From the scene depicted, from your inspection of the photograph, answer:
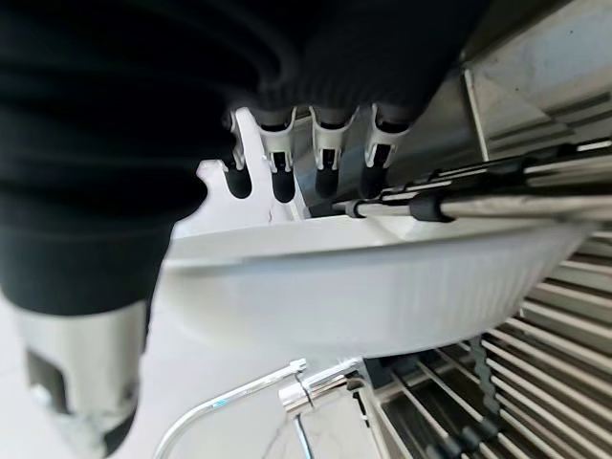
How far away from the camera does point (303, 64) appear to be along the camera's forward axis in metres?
0.07

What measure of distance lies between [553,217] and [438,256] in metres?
0.03

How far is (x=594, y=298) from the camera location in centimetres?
15.5

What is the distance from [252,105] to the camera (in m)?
0.07

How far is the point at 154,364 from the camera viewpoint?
47.2cm

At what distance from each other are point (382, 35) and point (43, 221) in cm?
7.2

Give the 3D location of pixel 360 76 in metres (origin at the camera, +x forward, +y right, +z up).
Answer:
(0.073, 0.017, 0.040)

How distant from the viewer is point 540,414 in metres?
0.20

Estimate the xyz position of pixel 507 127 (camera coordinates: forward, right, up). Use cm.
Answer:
(31.4, 22.4, 12.1)

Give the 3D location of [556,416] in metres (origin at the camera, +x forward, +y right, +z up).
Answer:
(0.191, 0.170, -0.111)

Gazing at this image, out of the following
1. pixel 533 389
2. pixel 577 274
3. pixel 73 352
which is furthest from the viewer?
pixel 533 389

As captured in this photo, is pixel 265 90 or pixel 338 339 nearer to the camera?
pixel 265 90

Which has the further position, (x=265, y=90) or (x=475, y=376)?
(x=475, y=376)

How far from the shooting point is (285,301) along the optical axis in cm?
8.9

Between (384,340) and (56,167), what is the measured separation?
9.3cm

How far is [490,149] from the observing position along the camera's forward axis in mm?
344

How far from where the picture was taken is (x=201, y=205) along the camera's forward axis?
0.07 metres

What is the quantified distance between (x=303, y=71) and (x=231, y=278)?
0.184 feet

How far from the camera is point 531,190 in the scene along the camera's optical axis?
3.02 inches

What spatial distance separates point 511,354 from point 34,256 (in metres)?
0.28

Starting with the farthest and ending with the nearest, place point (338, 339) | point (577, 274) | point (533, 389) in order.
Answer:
point (533, 389) → point (577, 274) → point (338, 339)

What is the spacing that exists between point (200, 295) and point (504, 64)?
1.173 feet

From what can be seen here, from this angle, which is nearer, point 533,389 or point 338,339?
point 338,339
